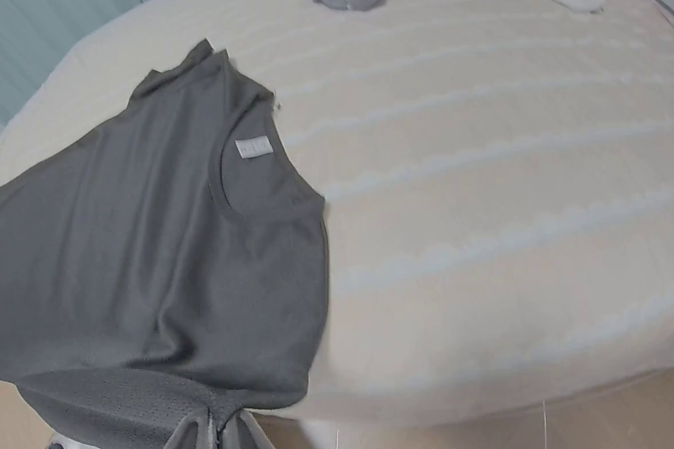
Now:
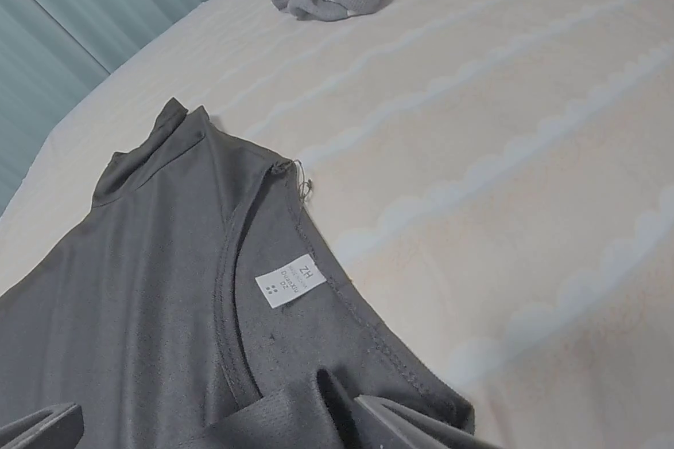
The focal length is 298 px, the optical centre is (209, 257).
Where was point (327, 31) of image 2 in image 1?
[328, 15]
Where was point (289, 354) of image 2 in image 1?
[245, 180]
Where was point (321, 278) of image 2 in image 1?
[271, 149]
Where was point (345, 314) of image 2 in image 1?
[277, 165]
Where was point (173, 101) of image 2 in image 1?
[205, 41]
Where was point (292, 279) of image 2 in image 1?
[255, 146]
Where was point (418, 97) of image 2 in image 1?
[360, 71]
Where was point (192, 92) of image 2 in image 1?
[220, 36]
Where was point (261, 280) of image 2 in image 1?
[239, 144]
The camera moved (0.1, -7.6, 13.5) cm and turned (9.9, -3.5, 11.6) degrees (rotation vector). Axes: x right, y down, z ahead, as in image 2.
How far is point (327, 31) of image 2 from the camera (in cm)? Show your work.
Same point in image 1: (328, 15)
Lens distortion: too large to triangulate
Depth by eye: about 27.1 cm
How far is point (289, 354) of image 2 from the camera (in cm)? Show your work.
Same point in image 1: (245, 180)
Lens distortion: small
With the camera's turn undone = (245, 180) rotated by (-9.9, 3.5, -11.6) degrees = (251, 225)
Shift in y = 225 - 354 = -129 px
Pixels from centre = 225 - 257 = -32 px
Depth = (focal length * move down - pixels from centre * move ahead) / shift = (298 * (-7.6) - (-32) * 13.5) / (-129) = (-2264.8 - (-432)) / (-129) = -1832.8 / (-129) = 14.2 cm
